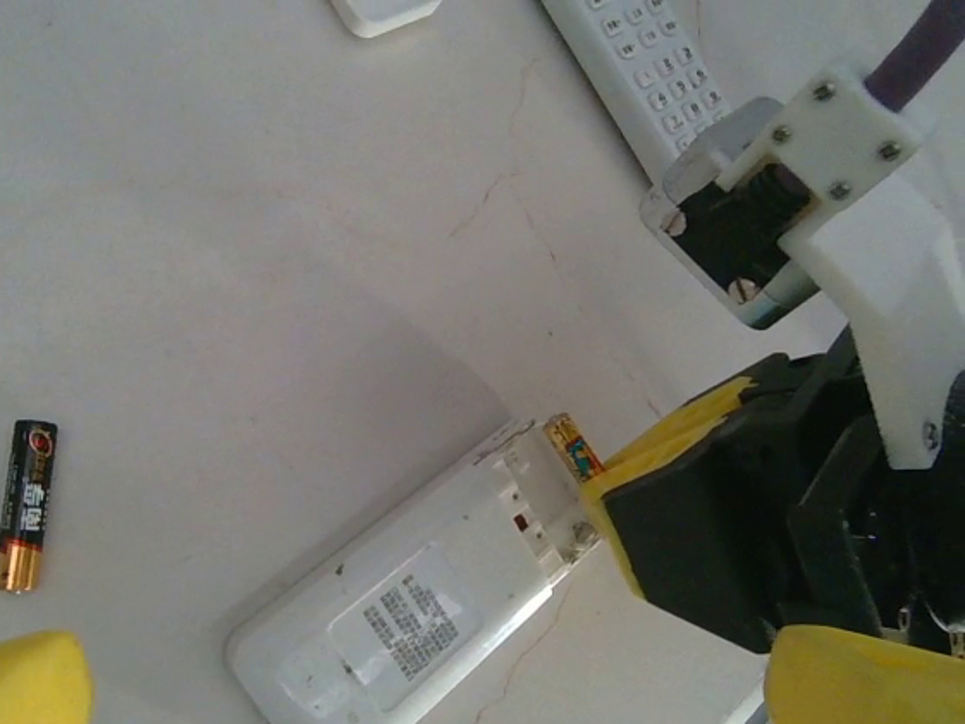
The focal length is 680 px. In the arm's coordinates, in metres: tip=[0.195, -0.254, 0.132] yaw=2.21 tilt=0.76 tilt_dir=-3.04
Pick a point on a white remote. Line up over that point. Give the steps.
White remote: pixel (649, 76)
Going straight down, the gripper lands at: (251, 600)
Gap right in the image ~ 0.144 m
Gap up in the image ~ 0.195 m
Image right, in the arm's axes = (cos(yaw), sin(yaw)) = (cos(2.21), sin(2.21)) = (-0.597, 0.803)
Image up, in the arm's axes = (-sin(yaw), cos(yaw)) = (-0.803, -0.597)
Move = gap right * image right + gap up * image up = 0.144 * (-0.597, 0.803) + 0.195 * (-0.803, -0.597) = (-0.243, -0.001) m
New position = tip + move = (0.195, -0.254) + (-0.243, -0.001) = (-0.048, -0.255) m
Length of the move = sqrt((-0.243)**2 + (-0.001)**2) = 0.243 m
Already lined up (within 0.02 m)? 0.243 >= 0.02, so no
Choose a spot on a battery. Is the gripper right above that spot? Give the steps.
Battery: pixel (26, 499)
Going straight down, the gripper lands at: (251, 600)
Gap right in the image ~ -0.059 m
Gap up in the image ~ 0.028 m
Image right, in the arm's axes = (cos(yaw), sin(yaw)) = (cos(2.21), sin(2.21)) = (-0.597, 0.803)
Image up, in the arm's axes = (-sin(yaw), cos(yaw)) = (-0.803, -0.597)
Move = gap right * image right + gap up * image up = -0.059 * (-0.597, 0.803) + 0.028 * (-0.803, -0.597) = (0.013, -0.064) m
New position = tip + move = (0.195, -0.254) + (0.013, -0.064) = (0.208, -0.318) m
Length of the move = sqrt(0.013**2 + (-0.064)**2) = 0.065 m
Lined up (within 0.02 m)? 0.065 >= 0.02, so no
